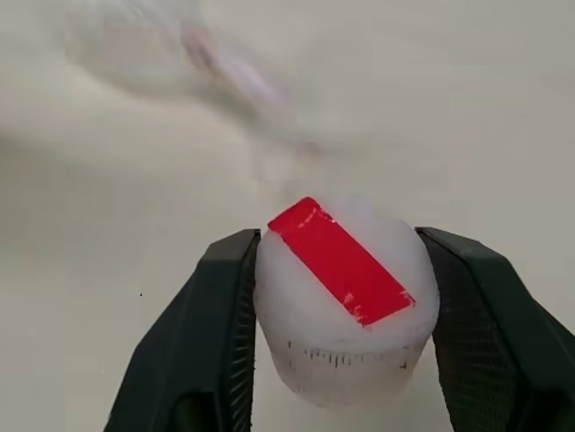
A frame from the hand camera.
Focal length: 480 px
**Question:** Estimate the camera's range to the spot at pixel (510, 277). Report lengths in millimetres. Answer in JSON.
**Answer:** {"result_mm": 73}

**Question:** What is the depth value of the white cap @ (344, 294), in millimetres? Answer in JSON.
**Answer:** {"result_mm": 76}

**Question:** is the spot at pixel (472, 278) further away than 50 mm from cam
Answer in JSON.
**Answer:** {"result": true}

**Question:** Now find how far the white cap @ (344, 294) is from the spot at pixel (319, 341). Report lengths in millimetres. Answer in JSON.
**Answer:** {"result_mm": 8}

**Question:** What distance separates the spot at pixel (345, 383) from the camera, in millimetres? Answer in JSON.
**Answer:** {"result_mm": 80}

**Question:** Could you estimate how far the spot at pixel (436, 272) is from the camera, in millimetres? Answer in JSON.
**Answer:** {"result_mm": 88}

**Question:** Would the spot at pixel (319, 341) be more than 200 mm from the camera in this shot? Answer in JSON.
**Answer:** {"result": false}

